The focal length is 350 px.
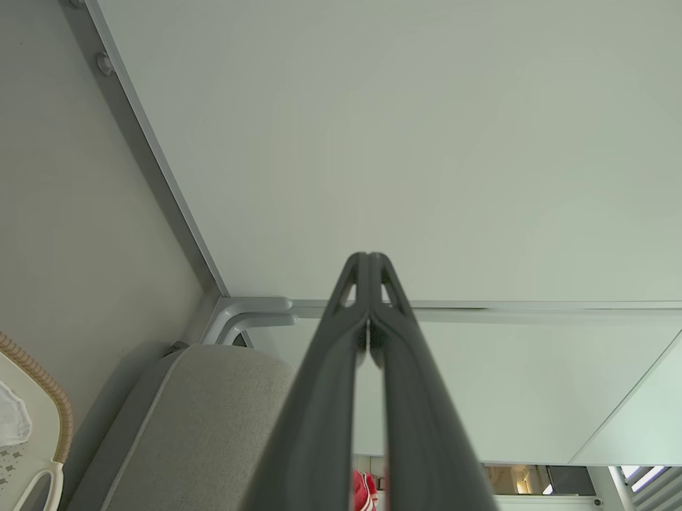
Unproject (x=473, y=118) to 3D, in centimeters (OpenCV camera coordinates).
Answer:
(21.9, -22.7, 56.8)

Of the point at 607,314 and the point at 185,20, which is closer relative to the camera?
the point at 185,20

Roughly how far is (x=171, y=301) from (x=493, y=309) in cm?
75.5

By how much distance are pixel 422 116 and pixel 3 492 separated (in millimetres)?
743

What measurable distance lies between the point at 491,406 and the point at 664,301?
0.53 meters

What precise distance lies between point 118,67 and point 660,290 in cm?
113.9

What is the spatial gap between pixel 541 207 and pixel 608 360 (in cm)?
52.0

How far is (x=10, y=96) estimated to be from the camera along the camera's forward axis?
488mm

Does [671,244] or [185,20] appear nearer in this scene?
[185,20]

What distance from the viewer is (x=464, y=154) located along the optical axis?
604 mm

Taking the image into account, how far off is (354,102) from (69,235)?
512 millimetres

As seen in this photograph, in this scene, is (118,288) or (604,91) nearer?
(604,91)

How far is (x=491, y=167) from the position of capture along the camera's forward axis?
611 mm

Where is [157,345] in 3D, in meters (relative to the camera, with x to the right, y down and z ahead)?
(-0.395, 0.196, 0.750)

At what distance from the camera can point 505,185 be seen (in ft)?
2.06

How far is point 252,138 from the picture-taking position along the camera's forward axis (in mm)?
625

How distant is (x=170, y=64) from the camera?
56.6 cm

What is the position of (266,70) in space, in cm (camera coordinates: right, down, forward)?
(-11.7, -29.4, 56.1)

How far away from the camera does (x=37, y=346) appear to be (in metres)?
0.50

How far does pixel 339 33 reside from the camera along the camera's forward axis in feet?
1.72

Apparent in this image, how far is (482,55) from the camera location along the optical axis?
0.51 m
